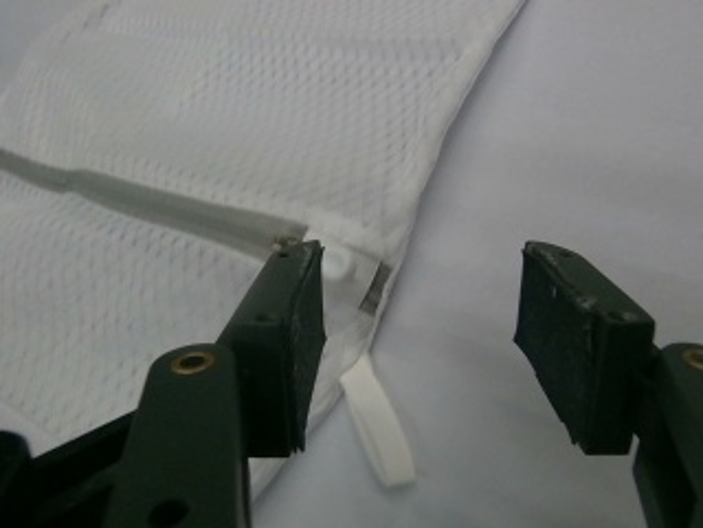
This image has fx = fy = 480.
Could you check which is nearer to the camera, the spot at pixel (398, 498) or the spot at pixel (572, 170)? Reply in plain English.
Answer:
Looks like the spot at pixel (398, 498).
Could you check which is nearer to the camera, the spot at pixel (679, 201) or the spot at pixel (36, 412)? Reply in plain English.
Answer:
Looks like the spot at pixel (679, 201).
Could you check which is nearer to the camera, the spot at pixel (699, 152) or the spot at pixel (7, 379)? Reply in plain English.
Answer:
Looks like the spot at pixel (699, 152).
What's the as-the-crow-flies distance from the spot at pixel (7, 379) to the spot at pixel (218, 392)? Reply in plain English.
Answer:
About 17.2 centimetres, straight-line.
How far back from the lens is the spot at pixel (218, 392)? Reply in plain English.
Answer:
I'd estimate 6.4 centimetres.
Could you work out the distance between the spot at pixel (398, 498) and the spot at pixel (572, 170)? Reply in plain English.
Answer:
About 11.2 centimetres.
